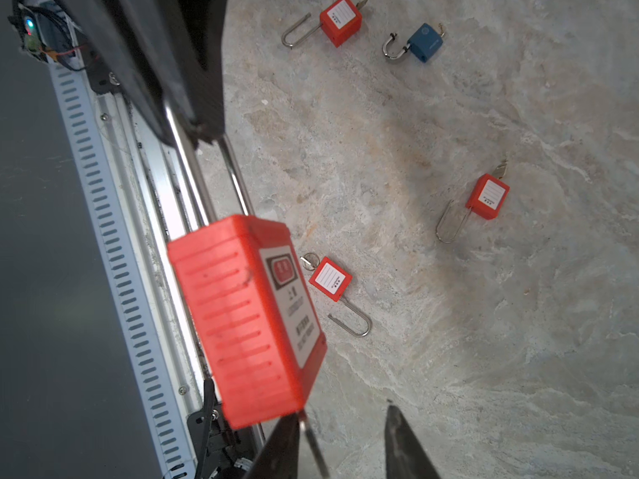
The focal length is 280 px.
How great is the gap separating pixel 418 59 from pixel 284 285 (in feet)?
1.49

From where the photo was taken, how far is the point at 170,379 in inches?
14.42

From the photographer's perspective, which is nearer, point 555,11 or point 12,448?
point 12,448

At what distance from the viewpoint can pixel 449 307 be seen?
0.38 m

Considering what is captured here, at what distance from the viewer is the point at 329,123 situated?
413mm

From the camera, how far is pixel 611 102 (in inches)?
16.37

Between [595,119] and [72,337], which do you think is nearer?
[72,337]

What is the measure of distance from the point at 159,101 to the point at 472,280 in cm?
41.1

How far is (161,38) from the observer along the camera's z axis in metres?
0.07

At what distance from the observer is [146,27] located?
66 millimetres

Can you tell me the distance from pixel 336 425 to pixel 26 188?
19.70 inches

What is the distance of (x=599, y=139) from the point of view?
0.41 meters

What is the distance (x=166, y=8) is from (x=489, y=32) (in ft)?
1.70

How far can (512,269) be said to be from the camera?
38.5 centimetres

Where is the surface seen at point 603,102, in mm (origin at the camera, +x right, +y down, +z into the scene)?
(423, -190, 416)

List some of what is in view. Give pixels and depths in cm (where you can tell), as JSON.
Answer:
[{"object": "padlock", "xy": [247, 319], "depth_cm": 6.9}, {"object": "blue lock", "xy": [426, 43], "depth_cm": 41.2}, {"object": "thin metal key", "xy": [313, 446]}]

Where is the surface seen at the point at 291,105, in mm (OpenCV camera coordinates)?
(-38, -173, 417)
